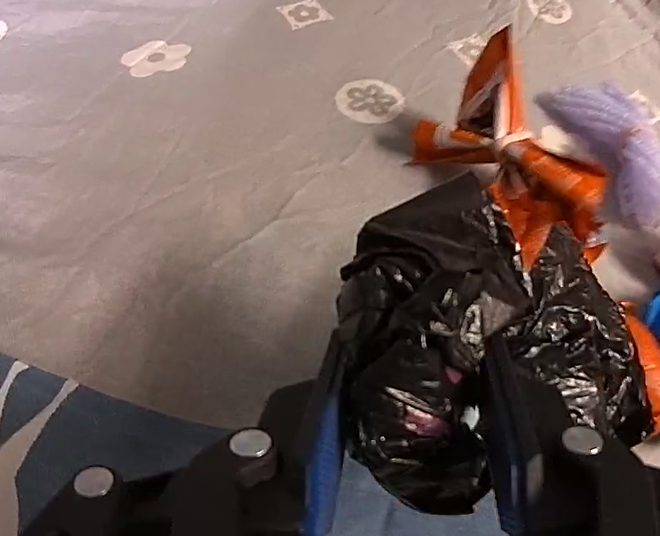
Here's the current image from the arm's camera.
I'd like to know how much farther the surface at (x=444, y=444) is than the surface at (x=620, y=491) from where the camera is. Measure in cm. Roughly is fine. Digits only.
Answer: 4
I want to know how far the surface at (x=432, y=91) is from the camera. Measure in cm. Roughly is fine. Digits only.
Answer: 33
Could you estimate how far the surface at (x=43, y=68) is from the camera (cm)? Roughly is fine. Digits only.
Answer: 30
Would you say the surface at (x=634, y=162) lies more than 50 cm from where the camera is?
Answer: no
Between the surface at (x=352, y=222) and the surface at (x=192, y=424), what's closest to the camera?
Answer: surface at (x=192, y=424)
